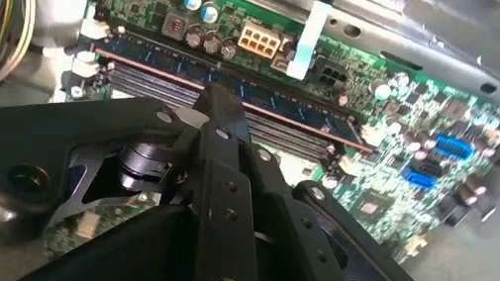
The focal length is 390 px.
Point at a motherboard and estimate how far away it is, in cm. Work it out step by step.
Pixel: (402, 145)
Edges: (116, 33), (494, 204)
Size in pixels = √((494 − 116)² + (204 − 33)²) = 415 px
Actual size ≈ 23.1 cm
Distance from the camera = focal length × actual size ÷ size in pixels = 390 × 23.1 ÷ 415 = 21.7 cm
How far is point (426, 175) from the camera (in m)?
0.228
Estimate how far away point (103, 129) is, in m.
0.091
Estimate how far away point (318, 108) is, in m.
0.208
